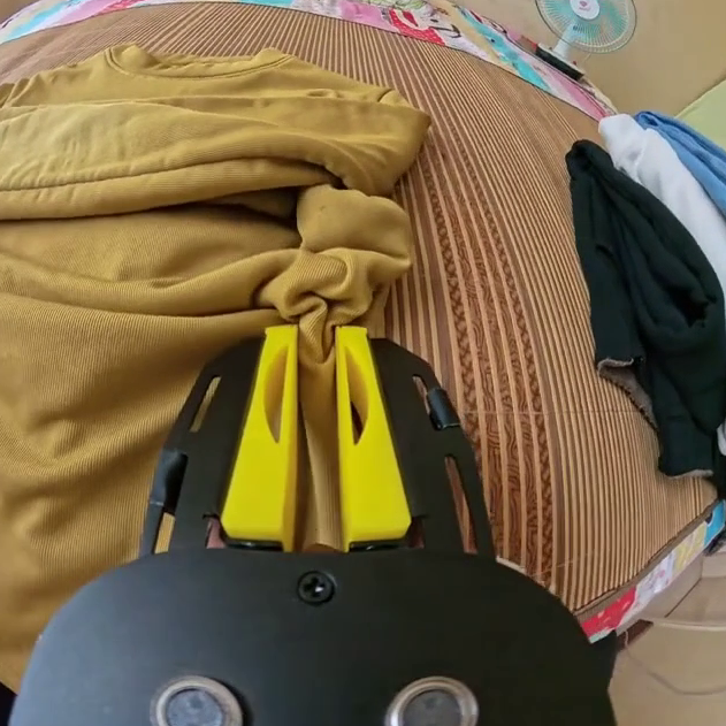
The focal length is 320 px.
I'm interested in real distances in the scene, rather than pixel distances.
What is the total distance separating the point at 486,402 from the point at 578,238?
9.37 inches

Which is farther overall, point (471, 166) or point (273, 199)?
point (471, 166)

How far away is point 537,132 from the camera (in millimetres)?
388

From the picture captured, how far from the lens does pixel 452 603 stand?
0.153 feet

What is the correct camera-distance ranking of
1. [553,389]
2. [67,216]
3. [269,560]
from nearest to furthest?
[269,560]
[67,216]
[553,389]

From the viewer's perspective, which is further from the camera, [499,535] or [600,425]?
[600,425]

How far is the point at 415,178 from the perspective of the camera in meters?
0.25

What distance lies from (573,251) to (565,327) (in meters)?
0.11

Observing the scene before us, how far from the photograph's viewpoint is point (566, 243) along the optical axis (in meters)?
0.28

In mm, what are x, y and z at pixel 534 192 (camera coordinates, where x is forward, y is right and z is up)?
(301, 194, 179)

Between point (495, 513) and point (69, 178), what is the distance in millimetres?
320

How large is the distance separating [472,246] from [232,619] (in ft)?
0.83

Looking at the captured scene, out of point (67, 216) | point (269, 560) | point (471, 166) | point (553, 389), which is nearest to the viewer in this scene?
point (269, 560)

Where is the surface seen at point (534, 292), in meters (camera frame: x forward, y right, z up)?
(0.238, 0.138, 0.053)

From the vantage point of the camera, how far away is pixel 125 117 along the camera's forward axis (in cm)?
13.1

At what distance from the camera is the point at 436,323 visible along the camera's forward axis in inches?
7.80

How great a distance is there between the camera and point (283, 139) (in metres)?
0.15

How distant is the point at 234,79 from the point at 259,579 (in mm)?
367

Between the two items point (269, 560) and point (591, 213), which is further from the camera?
point (591, 213)

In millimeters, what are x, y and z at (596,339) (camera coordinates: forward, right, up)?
(232, 194, 15)

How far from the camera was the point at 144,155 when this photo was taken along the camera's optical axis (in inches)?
5.31

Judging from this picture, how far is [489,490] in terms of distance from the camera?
0.552ft

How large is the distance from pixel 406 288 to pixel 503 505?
0.14 metres
